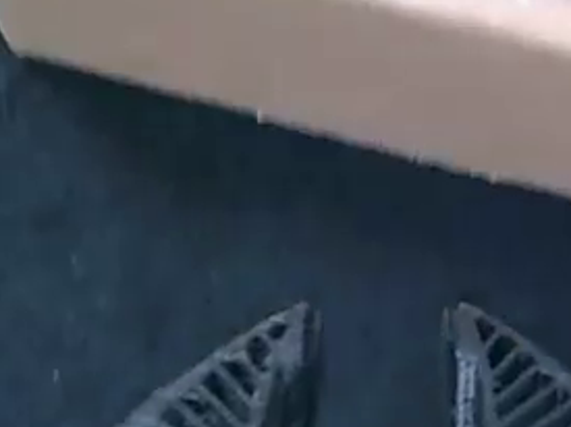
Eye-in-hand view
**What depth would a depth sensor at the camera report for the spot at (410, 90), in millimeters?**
That's 170 millimeters.

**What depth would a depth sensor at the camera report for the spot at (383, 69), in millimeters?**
That's 165 millimeters.

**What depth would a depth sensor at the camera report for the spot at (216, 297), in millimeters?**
That's 180 millimeters.

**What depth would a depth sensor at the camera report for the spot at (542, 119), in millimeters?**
That's 167 millimeters.

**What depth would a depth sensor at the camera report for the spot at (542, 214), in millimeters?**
That's 187 millimeters.

